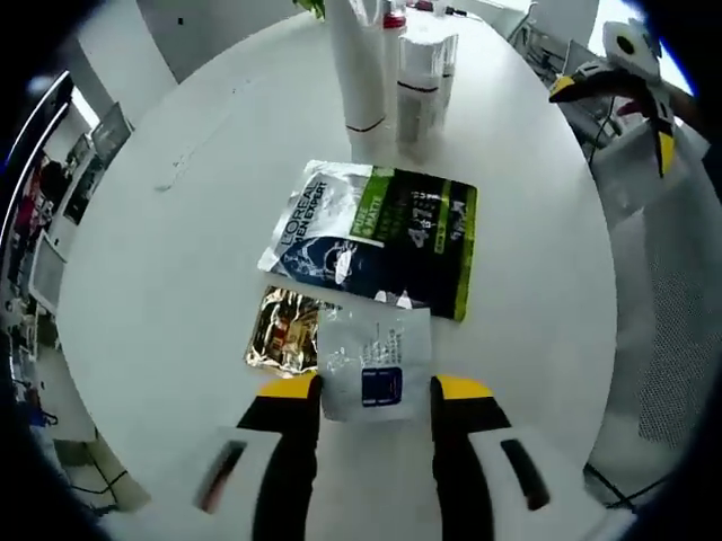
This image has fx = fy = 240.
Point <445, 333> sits 154 millimetres from the camera.
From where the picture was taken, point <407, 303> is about 160 millimetres away.
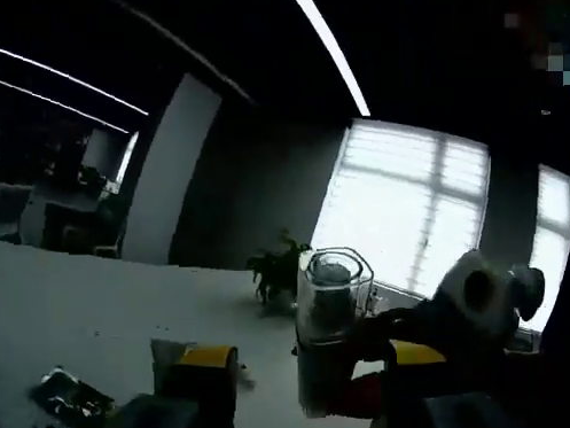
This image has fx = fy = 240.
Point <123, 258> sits 2444 millimetres from the camera.
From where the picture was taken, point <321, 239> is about 2761 millimetres away.
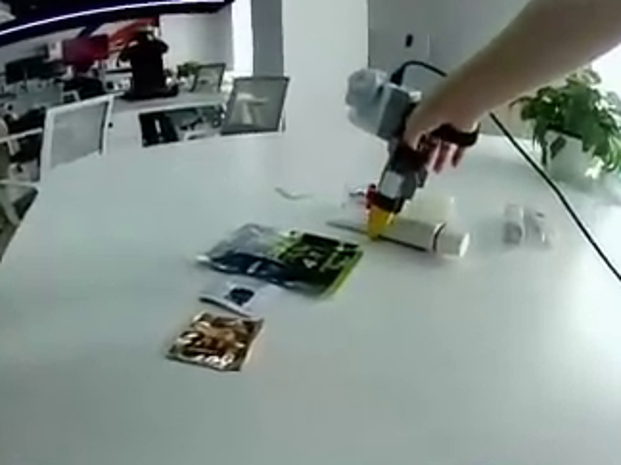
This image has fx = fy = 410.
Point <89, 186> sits 733 millimetres from the camera.
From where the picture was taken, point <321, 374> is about 286 millimetres away.
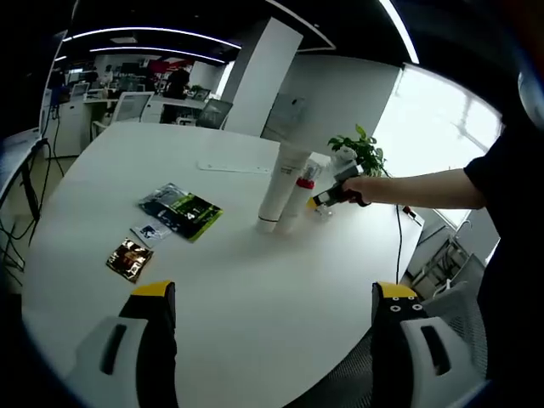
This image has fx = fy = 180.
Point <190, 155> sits 565 millimetres from the camera.
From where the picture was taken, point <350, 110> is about 2415 millimetres away.
